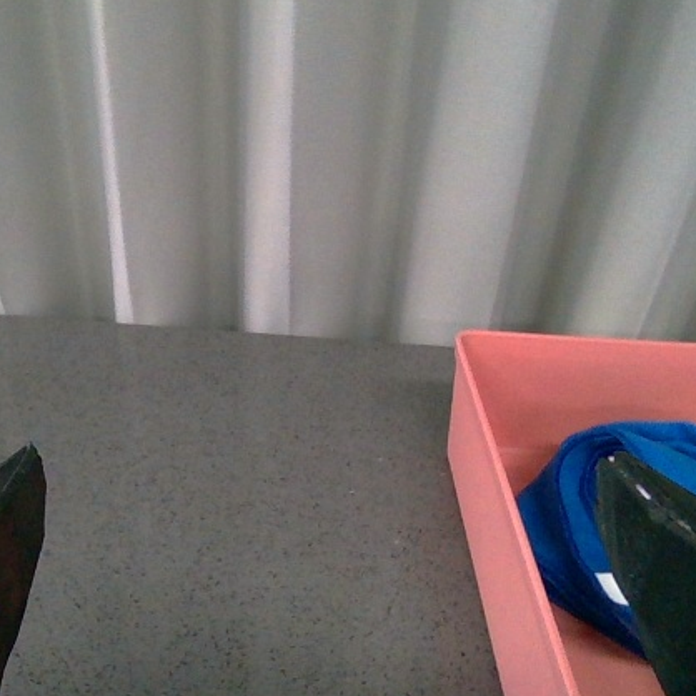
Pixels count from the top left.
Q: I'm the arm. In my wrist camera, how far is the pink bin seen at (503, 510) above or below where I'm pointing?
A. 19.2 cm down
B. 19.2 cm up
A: A
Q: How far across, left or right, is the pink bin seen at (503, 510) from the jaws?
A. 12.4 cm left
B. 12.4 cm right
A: B
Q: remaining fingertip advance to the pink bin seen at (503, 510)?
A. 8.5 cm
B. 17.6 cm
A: B
